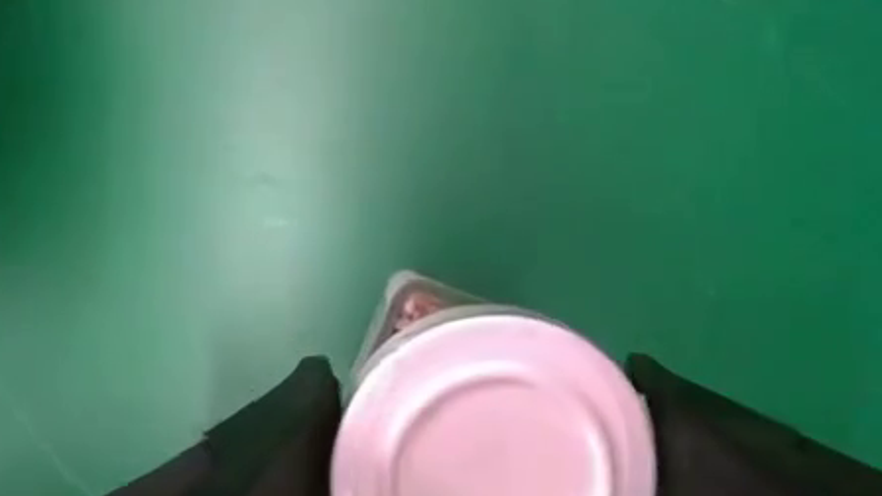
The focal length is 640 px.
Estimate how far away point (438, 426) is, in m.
0.084
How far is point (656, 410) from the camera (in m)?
0.088
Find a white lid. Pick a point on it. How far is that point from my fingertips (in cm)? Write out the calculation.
Where the fingertips would meet: at (476, 390), depth ~ 11.0 cm
White lid: at (497, 457), depth ~ 8.4 cm
Ahead = object depth - fingertip depth = 8.4 - 11.0 = -2.6 cm
Right of the fingertips ~ 0.0 cm
Down from the fingertips ~ 0.4 cm
Total distance = sqrt(ahead**2 + right**2 + down**2) = sqrt((-2.6)**2 + 0.0**2 + 0.4**2) = 2.6 cm
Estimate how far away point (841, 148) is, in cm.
19.9
